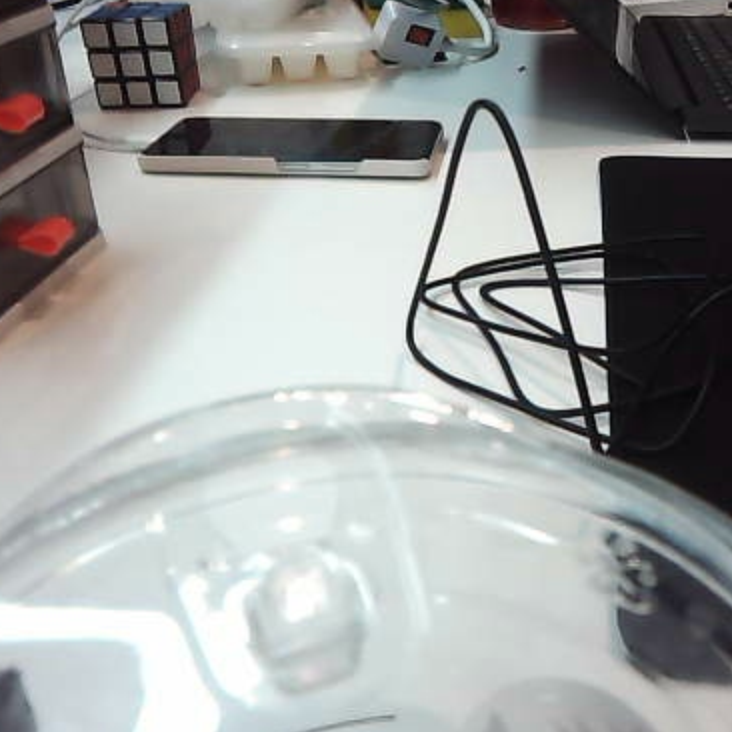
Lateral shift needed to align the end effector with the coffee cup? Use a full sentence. For the fingers to line up with the coffee cup, the hand should shift 0.013 meters to the left.
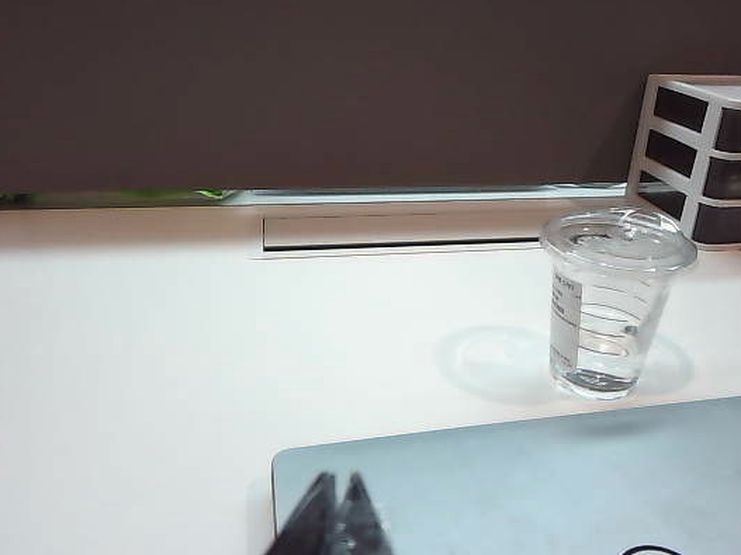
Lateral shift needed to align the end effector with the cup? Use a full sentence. For the fingers to line up with the cup, the hand should shift 0.137 meters to the right.
